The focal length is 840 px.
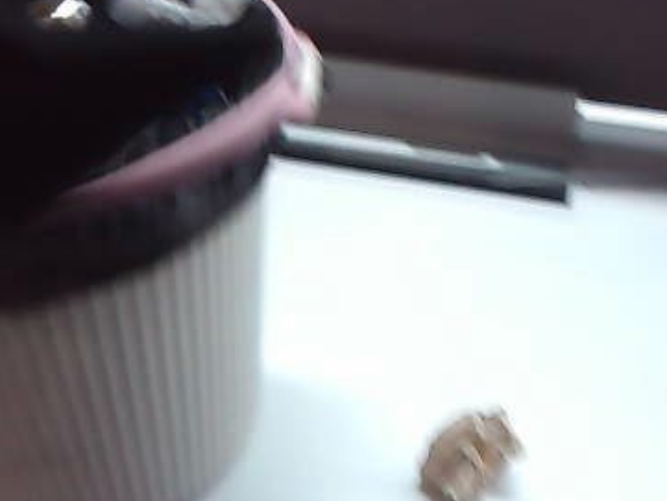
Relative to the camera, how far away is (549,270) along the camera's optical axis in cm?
67.0

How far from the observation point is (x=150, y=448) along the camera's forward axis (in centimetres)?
45.6

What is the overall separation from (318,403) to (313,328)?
0.070 metres

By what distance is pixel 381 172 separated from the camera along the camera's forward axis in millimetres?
772

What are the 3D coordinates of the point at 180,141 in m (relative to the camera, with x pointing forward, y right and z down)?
(0.332, -0.059, -0.042)

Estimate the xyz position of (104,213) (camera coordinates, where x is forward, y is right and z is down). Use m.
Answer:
(0.326, -0.087, -0.014)

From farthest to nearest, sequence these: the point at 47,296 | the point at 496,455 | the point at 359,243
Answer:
the point at 359,243 → the point at 496,455 → the point at 47,296

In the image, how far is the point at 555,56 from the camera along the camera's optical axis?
2.549 ft

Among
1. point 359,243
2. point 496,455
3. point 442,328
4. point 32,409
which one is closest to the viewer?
point 32,409

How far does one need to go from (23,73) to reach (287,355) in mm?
451

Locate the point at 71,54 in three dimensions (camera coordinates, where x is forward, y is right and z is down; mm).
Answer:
(182, -55, -42)

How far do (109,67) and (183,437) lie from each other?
314mm

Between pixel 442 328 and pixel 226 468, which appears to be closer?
pixel 226 468

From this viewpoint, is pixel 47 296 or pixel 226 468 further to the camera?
pixel 226 468

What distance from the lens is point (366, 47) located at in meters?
0.825

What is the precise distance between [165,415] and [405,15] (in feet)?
1.610

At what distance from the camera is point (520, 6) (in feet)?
2.472

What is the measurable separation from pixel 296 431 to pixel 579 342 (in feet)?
0.715

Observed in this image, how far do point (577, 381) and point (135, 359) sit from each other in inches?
12.89

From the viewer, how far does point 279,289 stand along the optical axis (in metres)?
0.663

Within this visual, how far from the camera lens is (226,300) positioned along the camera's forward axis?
0.412 meters

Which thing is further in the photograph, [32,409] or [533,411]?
[533,411]

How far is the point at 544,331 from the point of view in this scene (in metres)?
0.621
